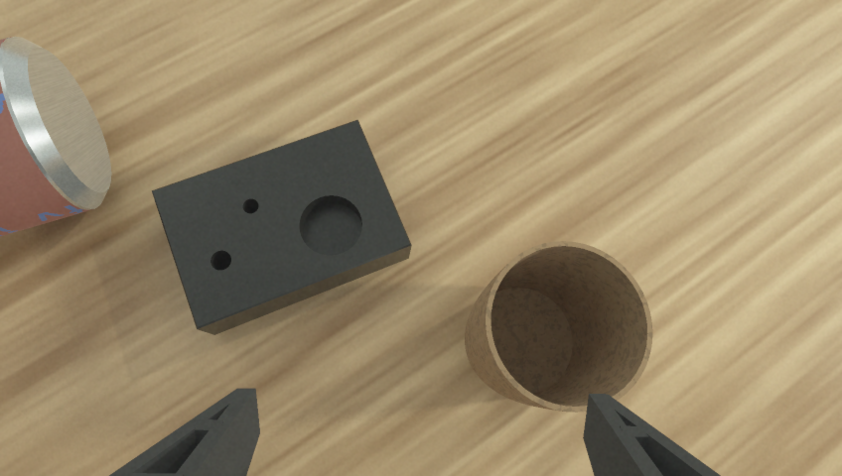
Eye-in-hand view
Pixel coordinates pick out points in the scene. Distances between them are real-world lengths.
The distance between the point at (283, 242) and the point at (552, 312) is 9cm.
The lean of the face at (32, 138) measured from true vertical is 36 deg.
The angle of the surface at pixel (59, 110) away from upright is 0 deg.
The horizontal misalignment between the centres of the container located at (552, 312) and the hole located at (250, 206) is 10cm.
